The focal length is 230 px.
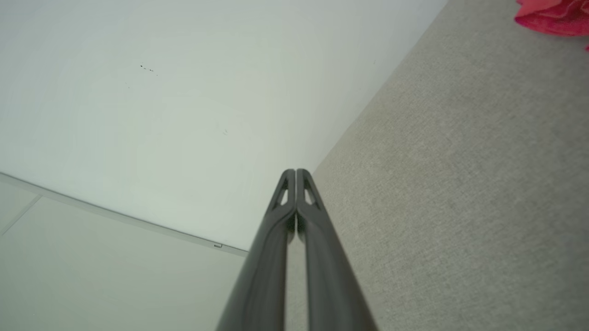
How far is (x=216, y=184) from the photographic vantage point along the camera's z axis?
85.4cm

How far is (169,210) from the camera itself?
38.44 inches

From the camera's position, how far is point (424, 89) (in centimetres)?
27.5

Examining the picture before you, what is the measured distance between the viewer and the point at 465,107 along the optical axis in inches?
8.14

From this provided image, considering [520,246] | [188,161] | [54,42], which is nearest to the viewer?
[520,246]

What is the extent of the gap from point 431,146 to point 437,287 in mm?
129

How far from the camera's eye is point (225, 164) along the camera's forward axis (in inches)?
31.16

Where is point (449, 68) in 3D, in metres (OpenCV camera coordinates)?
(0.178, -0.106, 0.249)

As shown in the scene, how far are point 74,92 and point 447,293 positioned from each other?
0.903m

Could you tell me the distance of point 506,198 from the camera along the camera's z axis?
0.493 feet

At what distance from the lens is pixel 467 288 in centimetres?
15.2

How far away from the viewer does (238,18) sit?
0.527m

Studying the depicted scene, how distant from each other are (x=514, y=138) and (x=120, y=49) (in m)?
0.763

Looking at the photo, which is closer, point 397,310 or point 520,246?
point 520,246

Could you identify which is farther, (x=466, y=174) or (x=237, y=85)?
(x=237, y=85)

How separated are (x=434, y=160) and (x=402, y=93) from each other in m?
0.144

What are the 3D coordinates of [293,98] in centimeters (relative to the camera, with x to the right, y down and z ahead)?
(0.2, -17.8, 62.9)

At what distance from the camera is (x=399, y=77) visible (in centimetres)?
35.5

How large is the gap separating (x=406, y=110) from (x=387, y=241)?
170 mm

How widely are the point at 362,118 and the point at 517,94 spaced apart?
0.832 ft

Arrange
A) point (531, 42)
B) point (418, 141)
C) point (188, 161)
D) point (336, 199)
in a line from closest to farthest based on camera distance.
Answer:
point (531, 42), point (418, 141), point (336, 199), point (188, 161)

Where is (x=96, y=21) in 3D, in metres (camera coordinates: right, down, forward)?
(-0.464, -0.331, 0.506)

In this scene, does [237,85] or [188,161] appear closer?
[237,85]
